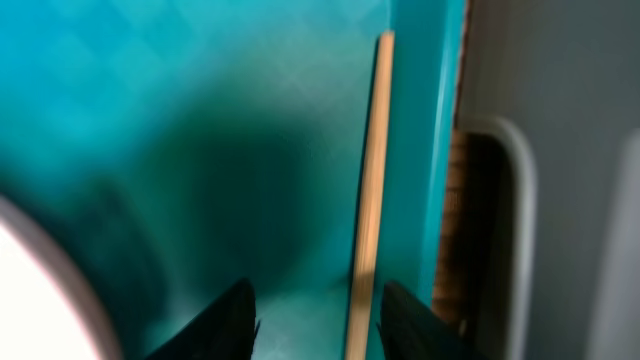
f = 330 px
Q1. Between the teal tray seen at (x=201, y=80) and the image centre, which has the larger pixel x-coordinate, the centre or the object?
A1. The centre

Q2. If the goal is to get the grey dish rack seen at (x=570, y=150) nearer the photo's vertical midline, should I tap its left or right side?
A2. Right

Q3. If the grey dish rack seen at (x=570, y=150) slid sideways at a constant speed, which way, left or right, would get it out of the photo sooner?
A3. Right

